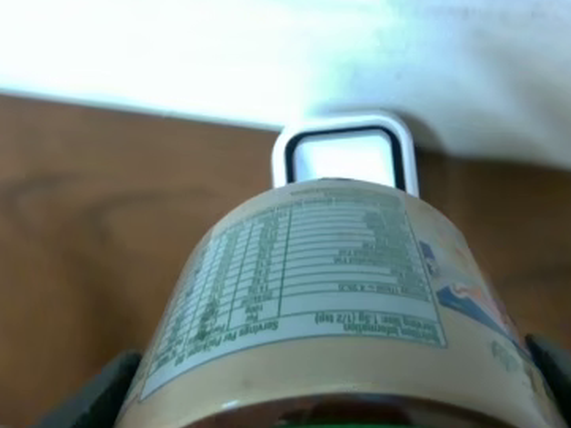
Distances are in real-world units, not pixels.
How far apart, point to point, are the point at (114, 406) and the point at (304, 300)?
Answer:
3.5 centimetres.
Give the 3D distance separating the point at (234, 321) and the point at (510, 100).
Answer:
31.9 centimetres.
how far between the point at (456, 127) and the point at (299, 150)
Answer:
12.5 centimetres.
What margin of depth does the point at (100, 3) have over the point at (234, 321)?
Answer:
28.5 centimetres.
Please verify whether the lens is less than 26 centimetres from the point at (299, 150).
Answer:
No.
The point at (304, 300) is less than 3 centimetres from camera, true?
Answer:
No.
